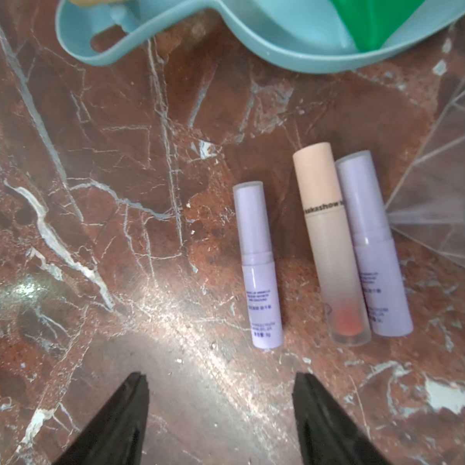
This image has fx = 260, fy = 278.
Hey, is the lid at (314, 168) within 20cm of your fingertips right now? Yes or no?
yes
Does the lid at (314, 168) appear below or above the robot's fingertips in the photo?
above
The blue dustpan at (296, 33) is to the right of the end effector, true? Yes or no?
yes
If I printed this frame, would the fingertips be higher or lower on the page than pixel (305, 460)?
higher
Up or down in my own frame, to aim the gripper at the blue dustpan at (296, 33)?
up
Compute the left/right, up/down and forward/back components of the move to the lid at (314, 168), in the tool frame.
right: 4.5cm; up: 5.8cm; forward: 6.3cm
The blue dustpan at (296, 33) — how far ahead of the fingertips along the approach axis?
10.5cm
